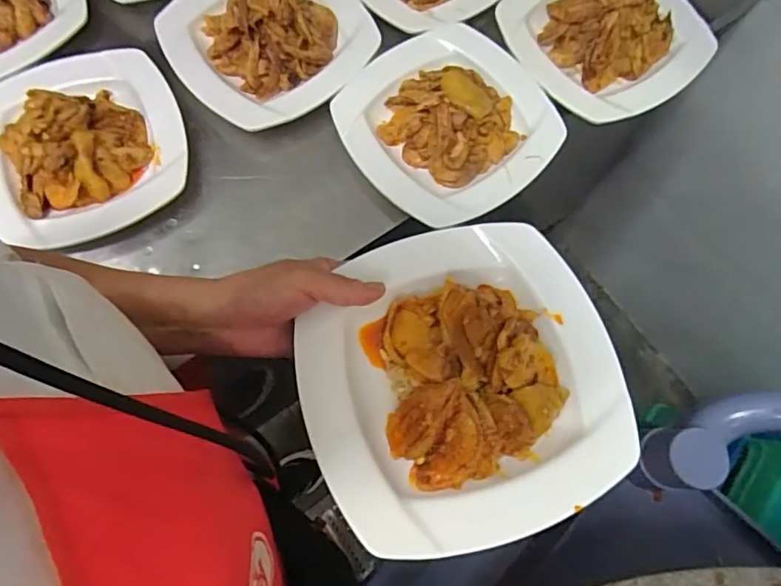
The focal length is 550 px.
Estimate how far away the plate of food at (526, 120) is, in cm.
55.9
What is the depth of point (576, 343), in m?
0.33
